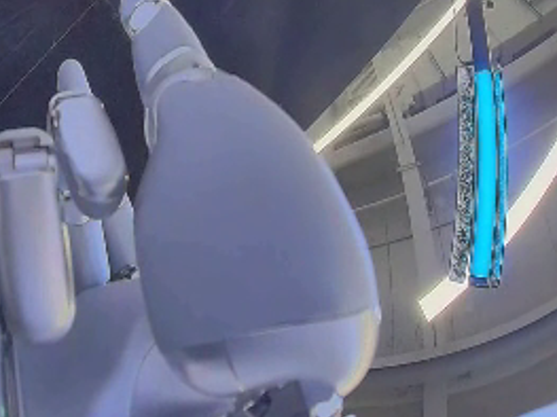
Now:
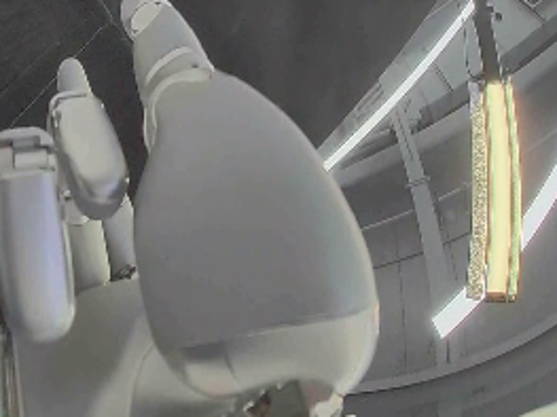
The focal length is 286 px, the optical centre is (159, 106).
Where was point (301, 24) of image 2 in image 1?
[293, 4]
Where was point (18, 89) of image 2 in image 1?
[9, 65]
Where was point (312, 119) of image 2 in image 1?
[303, 97]
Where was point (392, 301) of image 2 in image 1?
[381, 283]
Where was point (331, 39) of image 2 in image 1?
[322, 19]
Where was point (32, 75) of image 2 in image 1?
[23, 50]
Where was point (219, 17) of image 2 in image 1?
out of view
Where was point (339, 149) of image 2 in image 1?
[331, 129]
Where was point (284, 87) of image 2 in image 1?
[275, 66]
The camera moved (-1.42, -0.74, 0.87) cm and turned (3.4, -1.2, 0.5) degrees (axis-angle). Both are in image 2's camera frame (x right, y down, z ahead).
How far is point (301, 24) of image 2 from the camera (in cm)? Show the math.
Same point in image 1: (293, 4)
Lens distortion: too large to triangulate
Depth ~ 104.8 cm
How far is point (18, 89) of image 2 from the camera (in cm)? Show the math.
Same point in image 1: (9, 65)
Lens distortion: too large to triangulate
Depth ~ 78.7 cm
